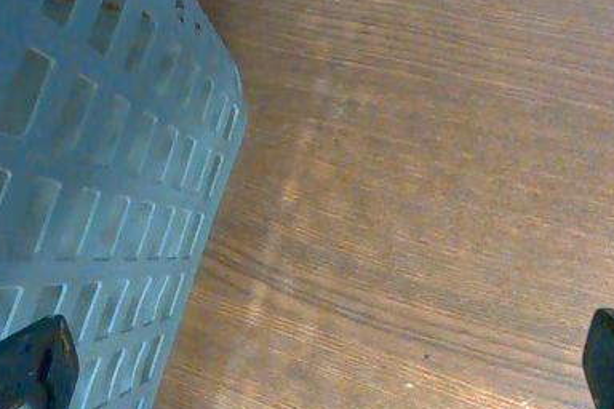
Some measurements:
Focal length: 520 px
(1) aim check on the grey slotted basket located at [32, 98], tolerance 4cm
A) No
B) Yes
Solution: A) No
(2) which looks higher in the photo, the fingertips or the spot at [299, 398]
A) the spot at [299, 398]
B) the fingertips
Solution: B) the fingertips
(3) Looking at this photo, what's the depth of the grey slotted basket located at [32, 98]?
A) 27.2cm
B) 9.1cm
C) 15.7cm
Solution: C) 15.7cm
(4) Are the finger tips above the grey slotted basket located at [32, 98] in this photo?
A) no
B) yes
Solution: A) no
